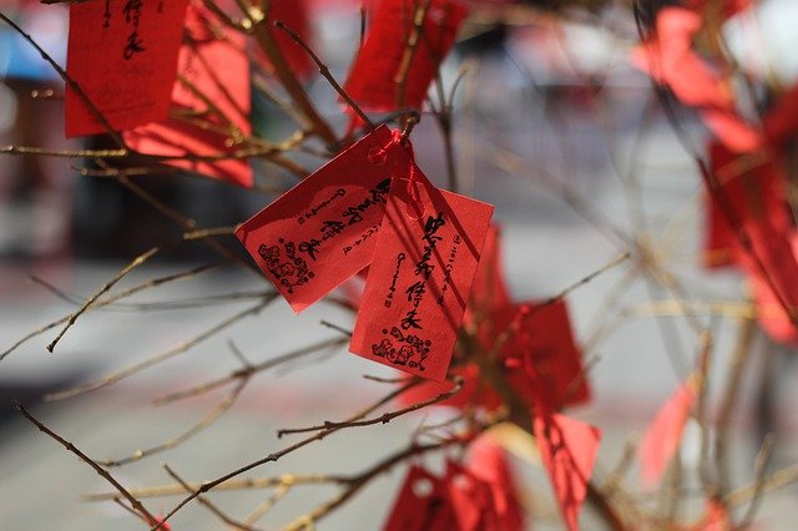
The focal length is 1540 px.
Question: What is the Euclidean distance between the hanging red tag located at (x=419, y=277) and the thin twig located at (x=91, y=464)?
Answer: 7.1 in or so.

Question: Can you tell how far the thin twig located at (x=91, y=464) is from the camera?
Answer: Looks like 28.9 in.

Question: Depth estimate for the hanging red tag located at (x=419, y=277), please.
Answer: Roughly 29.3 in from the viewpoint.

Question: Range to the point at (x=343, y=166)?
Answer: I'd estimate 29.4 in.

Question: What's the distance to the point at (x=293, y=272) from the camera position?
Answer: Depth: 29.5 in.

